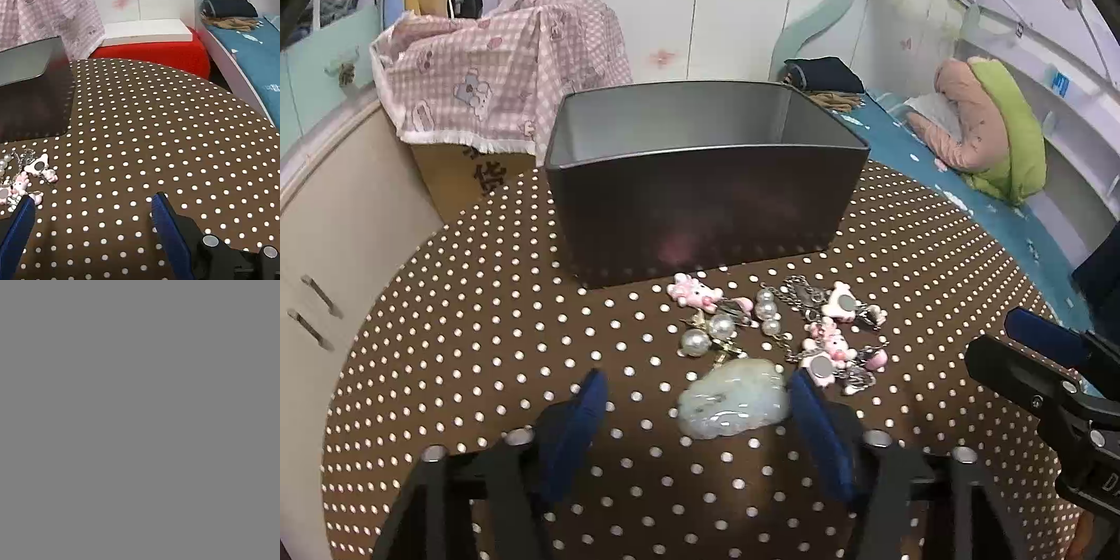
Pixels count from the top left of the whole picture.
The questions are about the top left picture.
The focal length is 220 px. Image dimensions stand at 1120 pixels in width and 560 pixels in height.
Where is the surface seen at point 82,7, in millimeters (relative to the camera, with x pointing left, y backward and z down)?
(268, -998, -716)

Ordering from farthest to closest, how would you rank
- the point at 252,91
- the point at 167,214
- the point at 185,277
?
1. the point at 252,91
2. the point at 167,214
3. the point at 185,277

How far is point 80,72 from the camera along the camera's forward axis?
283mm

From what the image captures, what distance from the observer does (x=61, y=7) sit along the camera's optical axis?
0.804m

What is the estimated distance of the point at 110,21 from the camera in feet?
4.374

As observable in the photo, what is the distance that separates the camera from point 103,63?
29.3 centimetres

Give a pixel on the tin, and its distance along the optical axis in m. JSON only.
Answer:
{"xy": [10, 103], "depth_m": 0.167}

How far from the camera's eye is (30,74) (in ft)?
0.512

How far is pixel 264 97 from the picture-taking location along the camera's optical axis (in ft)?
2.310

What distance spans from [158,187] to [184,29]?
4.167ft

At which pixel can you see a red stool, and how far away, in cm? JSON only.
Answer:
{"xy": [159, 51], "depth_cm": 116.6}

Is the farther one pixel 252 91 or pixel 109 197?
pixel 252 91

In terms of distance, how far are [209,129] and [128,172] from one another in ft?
0.289

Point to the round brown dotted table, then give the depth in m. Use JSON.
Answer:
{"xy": [165, 140], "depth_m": 0.195}

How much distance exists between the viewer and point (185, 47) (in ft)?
3.778

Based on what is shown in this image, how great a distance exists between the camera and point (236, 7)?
1.031 metres

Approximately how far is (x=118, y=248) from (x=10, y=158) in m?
0.133

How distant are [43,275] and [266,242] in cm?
15.9

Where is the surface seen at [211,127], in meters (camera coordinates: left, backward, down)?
(-0.069, -0.204, -0.012)

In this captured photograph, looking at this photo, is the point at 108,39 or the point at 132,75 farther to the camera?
the point at 108,39
